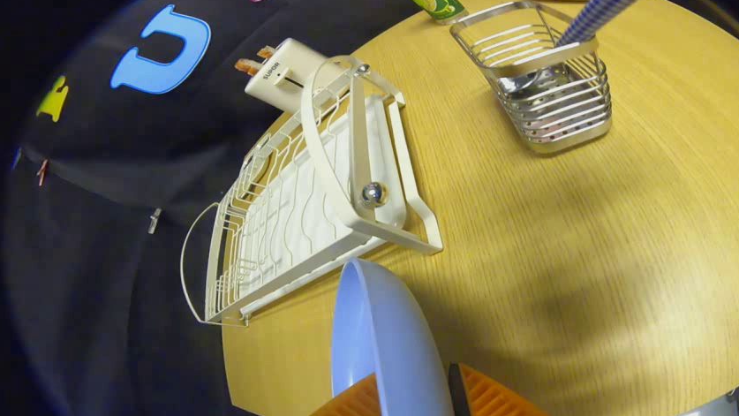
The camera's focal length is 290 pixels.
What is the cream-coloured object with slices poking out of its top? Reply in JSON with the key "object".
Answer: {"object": "toaster"}
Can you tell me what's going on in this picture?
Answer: A gripper with orange fingers holds a light blue dish over a wooden table that has a cream dish rack, a toaster and a slatted metal basket on it.
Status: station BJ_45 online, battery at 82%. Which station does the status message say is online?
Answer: BJ_45
I need to know if the wooden table at pixel (631, 260) is closer than 7 cm to the camera.
Answer: No
If you stretched a string from the point at (494, 157) straight to the wooden table at pixel (631, 260), how long would it be, in cm? Round it.
Answer: Roughly 14 cm
Camera-to-point at (502, 131) range, in cm? Round it.
Answer: Roughly 22 cm
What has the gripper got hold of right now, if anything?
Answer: A light blue bowl or plate
